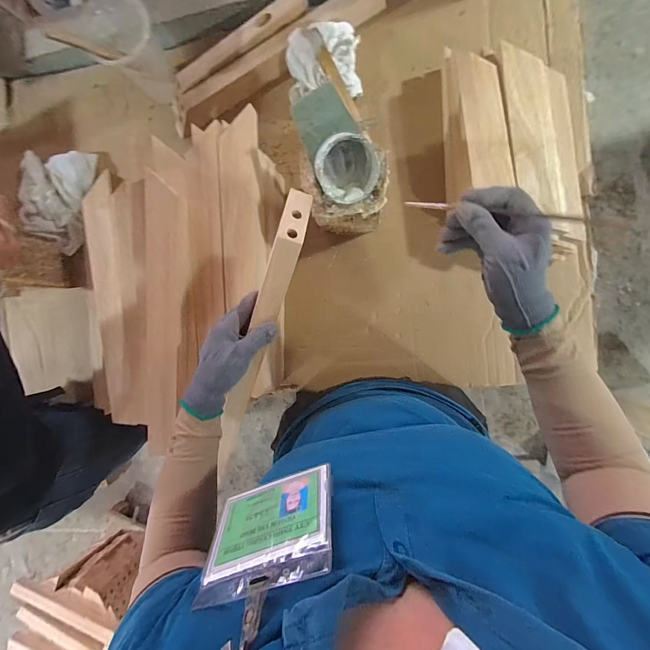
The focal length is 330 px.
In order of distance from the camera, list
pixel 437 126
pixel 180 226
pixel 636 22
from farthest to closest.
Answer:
pixel 636 22 → pixel 437 126 → pixel 180 226

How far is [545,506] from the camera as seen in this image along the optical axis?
22.3 centimetres

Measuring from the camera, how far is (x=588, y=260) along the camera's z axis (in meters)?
0.564

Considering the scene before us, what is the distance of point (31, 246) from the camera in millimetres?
645

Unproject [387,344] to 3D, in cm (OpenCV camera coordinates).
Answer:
(12.0, 3.8, 62.3)

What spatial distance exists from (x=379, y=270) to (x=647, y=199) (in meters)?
1.237

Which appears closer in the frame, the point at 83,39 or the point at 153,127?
the point at 83,39

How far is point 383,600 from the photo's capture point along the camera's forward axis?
0.203 m

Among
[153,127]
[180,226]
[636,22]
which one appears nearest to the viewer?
[180,226]

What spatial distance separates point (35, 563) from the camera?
1.824 m

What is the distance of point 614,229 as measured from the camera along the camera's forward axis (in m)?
1.238

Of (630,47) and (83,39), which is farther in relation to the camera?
(630,47)

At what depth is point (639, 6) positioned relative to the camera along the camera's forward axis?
3.841 ft

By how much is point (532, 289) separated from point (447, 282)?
0.983ft

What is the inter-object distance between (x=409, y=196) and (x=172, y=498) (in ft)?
1.978

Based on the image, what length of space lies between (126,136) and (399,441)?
2.663 feet

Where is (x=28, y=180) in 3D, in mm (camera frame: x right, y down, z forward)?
(-631, -307, 695)

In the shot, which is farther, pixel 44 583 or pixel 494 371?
pixel 44 583

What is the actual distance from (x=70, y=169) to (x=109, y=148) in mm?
90

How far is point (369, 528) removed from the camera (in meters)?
0.231

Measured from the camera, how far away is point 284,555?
0.219 m

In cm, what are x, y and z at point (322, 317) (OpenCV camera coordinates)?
(-0.4, -1.4, 63.7)

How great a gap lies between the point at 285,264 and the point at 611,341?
1.430 m
